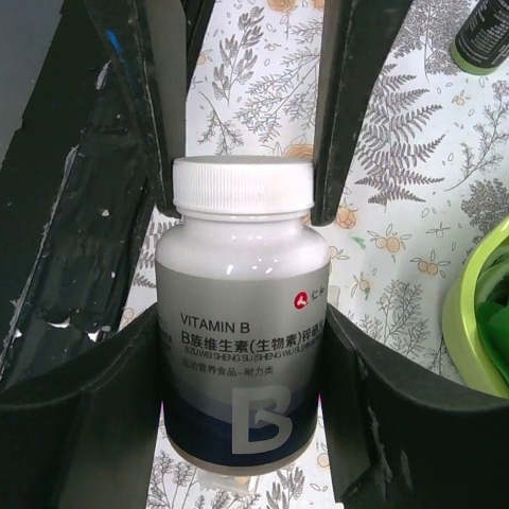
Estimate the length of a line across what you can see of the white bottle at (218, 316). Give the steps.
Physical span ≈ 4.6 cm
Endpoints: (159, 316), (323, 316)
Span in the image = 323 − 159 = 164 px
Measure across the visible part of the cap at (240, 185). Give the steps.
Physical span ≈ 3.6 cm
Endpoints: (173, 185), (313, 185)
Span in the image = 313 − 173 = 140 px
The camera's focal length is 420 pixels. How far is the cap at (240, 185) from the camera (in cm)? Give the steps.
Distance = focal length × physical span ÷ span in the image = 420 × 3.6 ÷ 140 = 10.8 cm
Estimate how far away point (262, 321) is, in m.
0.103
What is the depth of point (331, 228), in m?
0.339
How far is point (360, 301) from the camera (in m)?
0.325
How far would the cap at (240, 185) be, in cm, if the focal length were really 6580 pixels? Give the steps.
Distance = focal length × physical span ÷ span in the image = 6580 × 3.6 ÷ 140 = 169.2 cm
